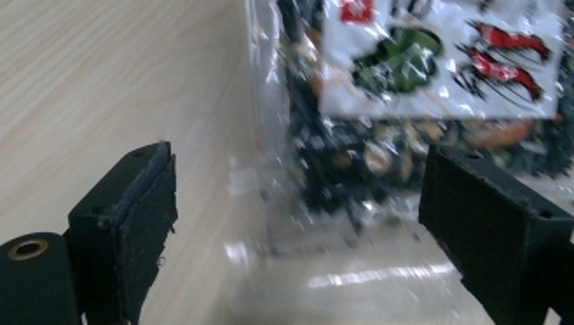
Tell me which of point (283, 292) and point (107, 236) is more distant from the lens. Answer: Point (283, 292)
Answer this for the image: point (227, 28) closer to the camera than point (37, 154)? (yes/no) Answer: No
How far does point (311, 297) lie from the point of view of this shot, in centimeters? Answer: 15.1 cm
How far does the camera sit from point (100, 23), in centimeters? Answer: 20.2 cm
At what distance from the camera does point (351, 20) appear, in centimeters? Answer: 13.8 cm
How far is point (107, 236) away from point (37, 154), in centimeters? Answer: 12.3 cm
